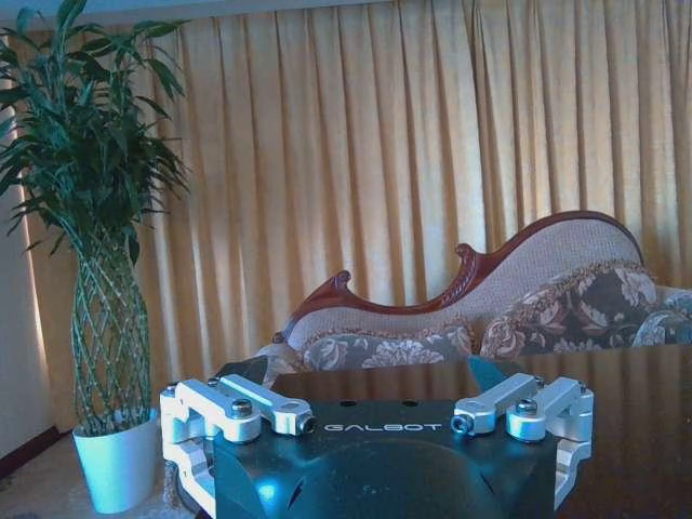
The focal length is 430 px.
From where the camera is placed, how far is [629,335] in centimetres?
159.8

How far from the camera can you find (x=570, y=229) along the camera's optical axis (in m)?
1.90

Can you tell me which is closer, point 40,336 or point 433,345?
point 433,345

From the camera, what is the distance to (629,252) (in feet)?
6.12

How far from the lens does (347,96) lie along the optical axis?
2412 millimetres

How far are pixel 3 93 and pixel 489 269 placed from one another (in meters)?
2.10

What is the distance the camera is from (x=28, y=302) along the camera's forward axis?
94.95 inches

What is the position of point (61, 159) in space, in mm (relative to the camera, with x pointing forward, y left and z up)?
(1612, 1097, 403)

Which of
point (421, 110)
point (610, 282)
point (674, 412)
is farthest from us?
point (421, 110)

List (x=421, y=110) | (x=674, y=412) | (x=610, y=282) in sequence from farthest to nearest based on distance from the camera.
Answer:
(x=421, y=110) → (x=610, y=282) → (x=674, y=412)

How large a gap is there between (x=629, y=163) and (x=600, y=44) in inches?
27.55

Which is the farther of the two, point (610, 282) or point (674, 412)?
point (610, 282)

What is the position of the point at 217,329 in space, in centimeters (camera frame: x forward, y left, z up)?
(249.2, 76.4, -37.8)

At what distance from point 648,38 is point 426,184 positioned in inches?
59.70

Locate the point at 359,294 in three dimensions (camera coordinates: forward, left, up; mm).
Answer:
(2462, -65, -172)

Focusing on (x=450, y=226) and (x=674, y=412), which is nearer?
(x=674, y=412)

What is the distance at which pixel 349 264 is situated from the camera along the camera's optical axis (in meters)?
2.45

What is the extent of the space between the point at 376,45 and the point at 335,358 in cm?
178.1

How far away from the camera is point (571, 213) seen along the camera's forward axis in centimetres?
189.3

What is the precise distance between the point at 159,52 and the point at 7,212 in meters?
1.22

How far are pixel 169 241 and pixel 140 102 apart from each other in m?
0.80

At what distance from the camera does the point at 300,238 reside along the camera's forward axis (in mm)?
2462

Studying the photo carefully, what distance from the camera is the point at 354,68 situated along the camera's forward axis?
2.40 m
